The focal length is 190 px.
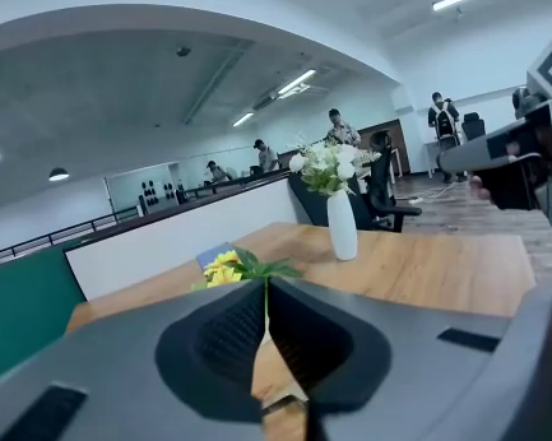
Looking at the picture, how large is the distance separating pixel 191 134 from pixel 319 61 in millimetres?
3896

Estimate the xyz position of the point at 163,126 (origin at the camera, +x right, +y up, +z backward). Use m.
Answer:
(-3.079, 2.472, -4.307)

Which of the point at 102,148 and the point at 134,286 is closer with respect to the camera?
the point at 134,286

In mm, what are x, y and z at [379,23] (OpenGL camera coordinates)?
(2093, 3585, -2236)

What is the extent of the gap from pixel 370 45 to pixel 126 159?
233.02 inches

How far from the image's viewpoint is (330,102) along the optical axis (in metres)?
4.429

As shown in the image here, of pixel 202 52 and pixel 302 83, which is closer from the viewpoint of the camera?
pixel 202 52

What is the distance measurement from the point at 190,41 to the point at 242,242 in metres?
3.403

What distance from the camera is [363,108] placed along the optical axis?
13.173 ft

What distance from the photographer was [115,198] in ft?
13.513

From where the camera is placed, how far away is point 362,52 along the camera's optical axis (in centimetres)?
196.6

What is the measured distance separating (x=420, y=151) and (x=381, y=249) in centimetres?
446.1

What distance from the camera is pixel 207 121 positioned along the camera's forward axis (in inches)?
188.59

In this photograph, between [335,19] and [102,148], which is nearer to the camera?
[335,19]

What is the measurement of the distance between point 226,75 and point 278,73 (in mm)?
1359

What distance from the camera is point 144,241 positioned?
0.664m

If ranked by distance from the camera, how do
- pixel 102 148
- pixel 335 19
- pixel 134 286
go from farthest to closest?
1. pixel 102 148
2. pixel 335 19
3. pixel 134 286

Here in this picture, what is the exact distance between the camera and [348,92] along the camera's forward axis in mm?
4040

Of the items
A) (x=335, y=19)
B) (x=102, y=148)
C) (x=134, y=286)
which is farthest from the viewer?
(x=102, y=148)

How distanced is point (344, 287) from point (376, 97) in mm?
4968

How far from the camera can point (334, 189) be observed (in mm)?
499

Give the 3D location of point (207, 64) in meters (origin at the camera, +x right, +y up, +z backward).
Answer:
(-1.358, 3.059, -2.864)

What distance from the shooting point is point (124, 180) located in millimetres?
4168
